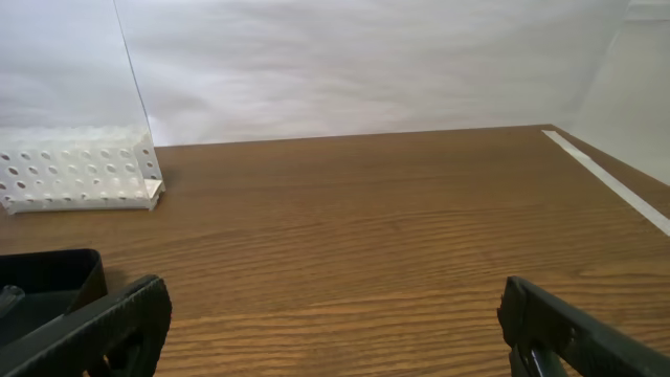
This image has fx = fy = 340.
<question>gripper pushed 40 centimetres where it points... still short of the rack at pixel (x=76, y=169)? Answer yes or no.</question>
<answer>No.</answer>
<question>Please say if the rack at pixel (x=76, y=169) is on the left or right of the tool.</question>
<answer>Left.</answer>
